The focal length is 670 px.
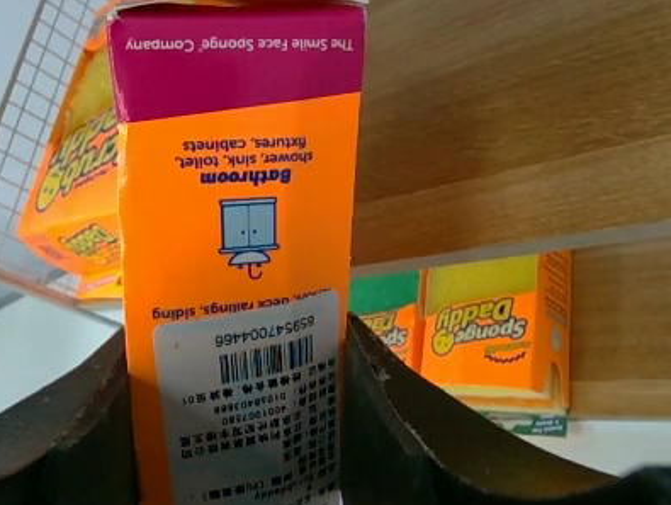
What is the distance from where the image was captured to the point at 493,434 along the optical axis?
3.34 inches

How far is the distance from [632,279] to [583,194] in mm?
258

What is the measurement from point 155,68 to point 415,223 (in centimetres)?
11.8

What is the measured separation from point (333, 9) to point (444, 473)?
72mm

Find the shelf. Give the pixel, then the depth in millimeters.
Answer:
(535, 77), 193 millimeters

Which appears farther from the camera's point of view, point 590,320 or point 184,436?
point 590,320

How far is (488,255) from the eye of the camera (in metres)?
0.188

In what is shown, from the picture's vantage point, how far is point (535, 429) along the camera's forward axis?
403 mm

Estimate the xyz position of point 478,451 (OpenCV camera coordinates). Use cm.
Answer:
(1.6, 2.2, 7.7)

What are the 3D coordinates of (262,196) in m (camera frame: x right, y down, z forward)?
(-0.012, -0.009, 0.107)

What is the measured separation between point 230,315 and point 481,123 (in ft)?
0.389

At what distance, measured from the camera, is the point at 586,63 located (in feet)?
0.601

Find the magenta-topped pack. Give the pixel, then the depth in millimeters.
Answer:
[238,162], 104 millimeters

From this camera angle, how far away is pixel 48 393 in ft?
0.302

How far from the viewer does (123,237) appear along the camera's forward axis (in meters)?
0.101

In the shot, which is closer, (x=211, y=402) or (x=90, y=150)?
(x=211, y=402)

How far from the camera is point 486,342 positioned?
387 millimetres

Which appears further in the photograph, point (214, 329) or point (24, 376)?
point (24, 376)

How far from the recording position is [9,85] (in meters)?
0.316
